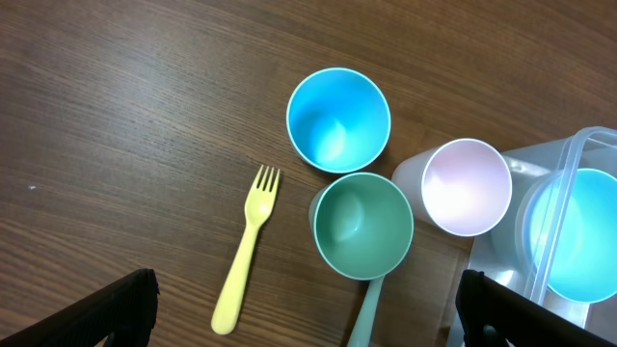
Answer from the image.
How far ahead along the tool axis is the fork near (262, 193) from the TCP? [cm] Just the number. 18.7
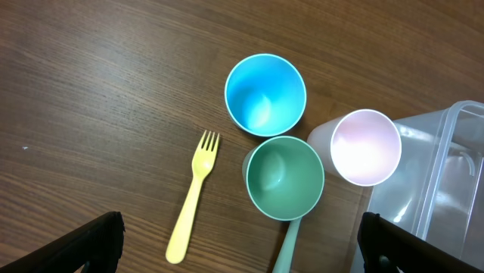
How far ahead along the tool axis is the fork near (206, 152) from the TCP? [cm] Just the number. 18.7
